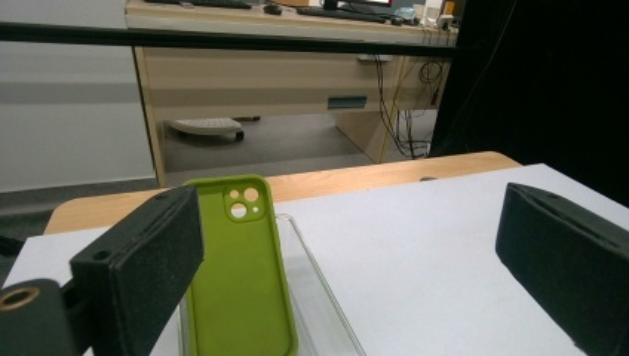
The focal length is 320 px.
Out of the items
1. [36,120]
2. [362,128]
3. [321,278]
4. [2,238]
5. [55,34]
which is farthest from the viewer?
[362,128]

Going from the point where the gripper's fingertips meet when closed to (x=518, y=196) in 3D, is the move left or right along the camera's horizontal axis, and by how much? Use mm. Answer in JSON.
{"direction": "right", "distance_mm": 43}

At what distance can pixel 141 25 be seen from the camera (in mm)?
1107

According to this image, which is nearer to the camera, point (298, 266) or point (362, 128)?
point (298, 266)

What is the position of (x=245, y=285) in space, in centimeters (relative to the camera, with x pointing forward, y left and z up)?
(25.4, 5.5, -8.5)

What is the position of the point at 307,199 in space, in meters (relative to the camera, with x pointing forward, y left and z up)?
(0.443, 0.010, -0.030)

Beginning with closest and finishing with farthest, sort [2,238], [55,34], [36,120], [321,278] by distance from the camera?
[321,278]
[55,34]
[2,238]
[36,120]

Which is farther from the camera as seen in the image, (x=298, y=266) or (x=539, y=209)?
(x=298, y=266)

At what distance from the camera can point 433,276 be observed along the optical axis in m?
0.345

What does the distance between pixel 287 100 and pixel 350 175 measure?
1.038 meters

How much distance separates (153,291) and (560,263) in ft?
0.289

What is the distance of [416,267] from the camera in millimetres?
354

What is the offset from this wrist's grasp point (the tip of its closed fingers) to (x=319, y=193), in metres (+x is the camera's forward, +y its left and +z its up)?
(0.377, 0.003, -0.017)

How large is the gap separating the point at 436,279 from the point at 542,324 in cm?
10.0

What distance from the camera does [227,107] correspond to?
4.664 feet

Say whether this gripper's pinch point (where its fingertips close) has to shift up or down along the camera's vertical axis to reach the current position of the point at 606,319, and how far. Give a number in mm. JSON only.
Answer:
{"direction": "down", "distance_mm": 20}

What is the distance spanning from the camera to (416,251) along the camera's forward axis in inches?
14.83

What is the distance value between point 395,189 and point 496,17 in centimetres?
120.6

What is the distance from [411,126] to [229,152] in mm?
1064

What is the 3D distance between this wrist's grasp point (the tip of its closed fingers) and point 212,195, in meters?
0.183

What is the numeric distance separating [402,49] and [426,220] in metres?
0.950

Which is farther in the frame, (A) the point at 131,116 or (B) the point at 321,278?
(A) the point at 131,116

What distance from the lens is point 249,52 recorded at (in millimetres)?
1321

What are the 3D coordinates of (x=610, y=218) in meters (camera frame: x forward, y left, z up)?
(0.477, -0.441, -0.062)

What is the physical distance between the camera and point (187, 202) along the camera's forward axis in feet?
0.273

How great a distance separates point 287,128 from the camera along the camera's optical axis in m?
2.192

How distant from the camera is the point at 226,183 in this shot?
276 millimetres
